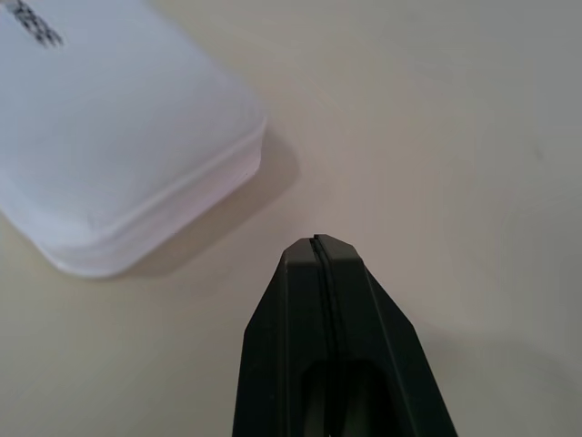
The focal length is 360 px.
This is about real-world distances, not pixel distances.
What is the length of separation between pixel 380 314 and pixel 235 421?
1.16 inches

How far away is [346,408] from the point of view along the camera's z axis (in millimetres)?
61

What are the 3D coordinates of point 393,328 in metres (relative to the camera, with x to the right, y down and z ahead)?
(0.019, 0.019, 0.062)

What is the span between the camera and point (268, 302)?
0.230ft

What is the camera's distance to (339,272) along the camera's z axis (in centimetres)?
7.0

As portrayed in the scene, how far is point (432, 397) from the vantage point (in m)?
0.055

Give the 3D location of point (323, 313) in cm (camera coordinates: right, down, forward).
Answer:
(0.7, 1.7, 6.4)

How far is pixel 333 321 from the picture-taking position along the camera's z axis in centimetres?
6.1

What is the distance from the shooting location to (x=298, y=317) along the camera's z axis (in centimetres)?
6.2

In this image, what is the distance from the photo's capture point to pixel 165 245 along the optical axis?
0.420 ft

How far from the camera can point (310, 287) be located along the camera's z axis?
6.7 cm

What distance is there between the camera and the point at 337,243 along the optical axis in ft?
0.283

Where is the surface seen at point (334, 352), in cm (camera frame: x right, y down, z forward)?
(0.8, 2.2, 5.8)
